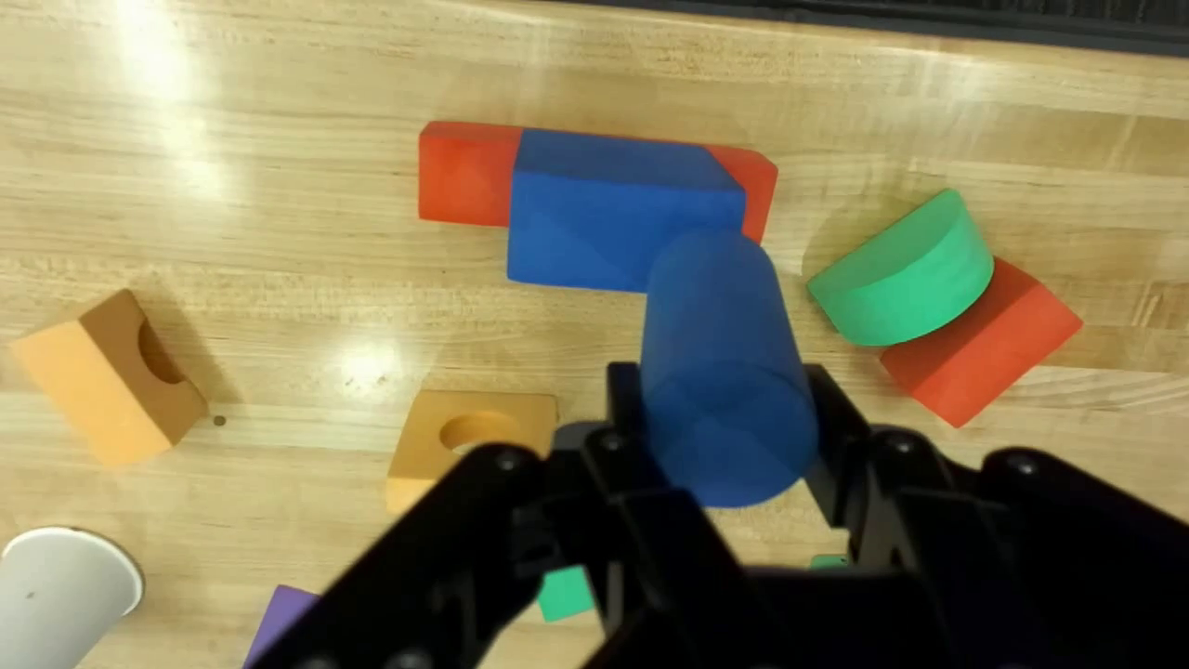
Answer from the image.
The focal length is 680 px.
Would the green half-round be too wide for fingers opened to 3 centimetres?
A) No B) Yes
B) Yes
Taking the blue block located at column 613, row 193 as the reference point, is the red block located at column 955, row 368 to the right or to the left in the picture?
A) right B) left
A) right
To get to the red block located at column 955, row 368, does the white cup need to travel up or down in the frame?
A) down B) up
B) up
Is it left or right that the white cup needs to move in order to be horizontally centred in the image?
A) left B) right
B) right
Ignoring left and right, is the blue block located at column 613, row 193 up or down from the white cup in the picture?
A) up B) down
A) up
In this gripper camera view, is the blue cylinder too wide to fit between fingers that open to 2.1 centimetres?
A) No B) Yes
B) Yes
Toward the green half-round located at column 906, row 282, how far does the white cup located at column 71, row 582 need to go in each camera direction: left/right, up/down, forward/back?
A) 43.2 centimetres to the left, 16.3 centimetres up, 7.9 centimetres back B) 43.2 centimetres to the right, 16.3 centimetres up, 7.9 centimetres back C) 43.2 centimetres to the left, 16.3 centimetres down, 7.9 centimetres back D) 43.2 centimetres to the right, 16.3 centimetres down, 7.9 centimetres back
B) 43.2 centimetres to the right, 16.3 centimetres up, 7.9 centimetres back
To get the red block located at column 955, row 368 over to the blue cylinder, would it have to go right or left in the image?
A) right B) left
B) left
